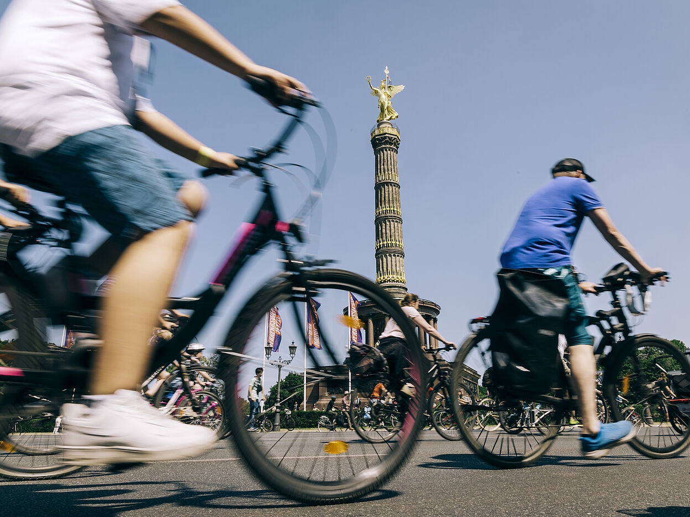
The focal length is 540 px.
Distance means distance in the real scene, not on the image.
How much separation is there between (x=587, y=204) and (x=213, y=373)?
2.24m

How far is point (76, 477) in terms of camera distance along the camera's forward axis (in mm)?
2639

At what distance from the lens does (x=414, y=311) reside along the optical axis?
6.04 metres

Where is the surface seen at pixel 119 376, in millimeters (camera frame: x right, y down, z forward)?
(-570, 299, 1392)

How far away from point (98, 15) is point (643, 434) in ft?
11.7

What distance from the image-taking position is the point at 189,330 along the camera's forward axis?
1691mm

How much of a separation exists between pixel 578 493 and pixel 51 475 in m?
2.21

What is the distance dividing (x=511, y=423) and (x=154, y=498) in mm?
1921

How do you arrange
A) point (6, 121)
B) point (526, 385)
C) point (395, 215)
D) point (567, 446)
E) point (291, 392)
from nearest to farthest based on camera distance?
point (6, 121) < point (291, 392) < point (526, 385) < point (567, 446) < point (395, 215)

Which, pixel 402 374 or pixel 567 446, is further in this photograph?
pixel 567 446

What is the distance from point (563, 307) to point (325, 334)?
1.31 meters

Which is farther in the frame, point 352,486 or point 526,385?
point 526,385

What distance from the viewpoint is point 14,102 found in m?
1.37

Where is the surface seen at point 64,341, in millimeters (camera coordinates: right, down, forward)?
(-796, 237, 1560)

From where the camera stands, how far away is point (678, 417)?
3.50m

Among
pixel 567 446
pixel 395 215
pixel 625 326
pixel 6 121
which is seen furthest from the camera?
pixel 395 215

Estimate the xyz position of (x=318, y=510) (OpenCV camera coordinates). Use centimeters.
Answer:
(-8, 81, 174)

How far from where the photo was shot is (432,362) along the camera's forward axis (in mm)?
5982

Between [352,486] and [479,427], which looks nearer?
[352,486]

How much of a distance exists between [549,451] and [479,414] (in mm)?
1470

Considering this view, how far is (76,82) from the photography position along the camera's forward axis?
141 cm

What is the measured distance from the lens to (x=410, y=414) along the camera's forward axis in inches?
80.8

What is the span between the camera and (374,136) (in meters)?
46.8
